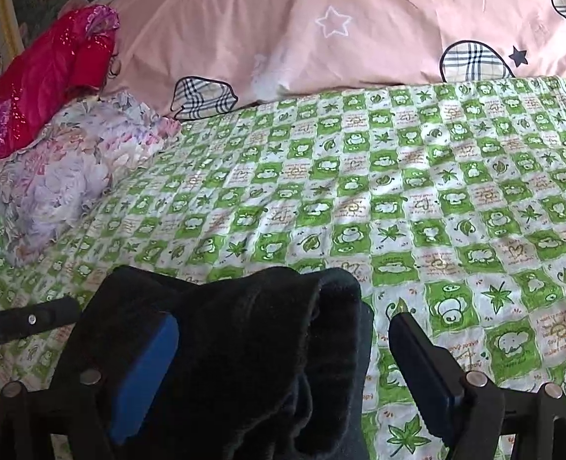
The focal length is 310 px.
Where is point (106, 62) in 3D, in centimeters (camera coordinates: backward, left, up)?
(-55.6, 42.0, 40.3)

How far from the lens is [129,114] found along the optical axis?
2.048ft

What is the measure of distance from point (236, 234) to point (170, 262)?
85 mm

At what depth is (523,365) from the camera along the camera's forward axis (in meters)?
0.141

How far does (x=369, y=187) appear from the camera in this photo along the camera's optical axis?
0.350 metres

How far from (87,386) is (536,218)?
1.191 feet

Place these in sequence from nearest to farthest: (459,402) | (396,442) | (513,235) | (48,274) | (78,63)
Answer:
(459,402), (396,442), (513,235), (48,274), (78,63)

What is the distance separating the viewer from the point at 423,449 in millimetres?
136

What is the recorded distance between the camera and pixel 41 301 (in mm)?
327

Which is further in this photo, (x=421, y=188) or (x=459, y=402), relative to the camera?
(x=421, y=188)

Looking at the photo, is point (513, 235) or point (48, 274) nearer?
point (513, 235)

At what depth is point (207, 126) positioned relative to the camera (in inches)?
23.03

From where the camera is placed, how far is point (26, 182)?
0.433 m

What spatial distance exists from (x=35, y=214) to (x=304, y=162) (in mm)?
501

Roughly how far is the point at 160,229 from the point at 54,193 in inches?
11.22

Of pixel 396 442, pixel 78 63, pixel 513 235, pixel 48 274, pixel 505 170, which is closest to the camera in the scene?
pixel 396 442

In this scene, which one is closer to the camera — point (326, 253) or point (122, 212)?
point (326, 253)

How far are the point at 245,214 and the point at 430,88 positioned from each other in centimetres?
38.2

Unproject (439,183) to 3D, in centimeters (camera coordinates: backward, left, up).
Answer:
(-32.5, -18.5, 5.6)

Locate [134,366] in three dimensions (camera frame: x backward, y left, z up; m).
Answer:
(-0.074, 0.043, -0.039)

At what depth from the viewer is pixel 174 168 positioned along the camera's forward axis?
1.674ft

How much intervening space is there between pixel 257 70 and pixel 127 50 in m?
0.306

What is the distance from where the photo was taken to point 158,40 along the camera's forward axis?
20.51 inches
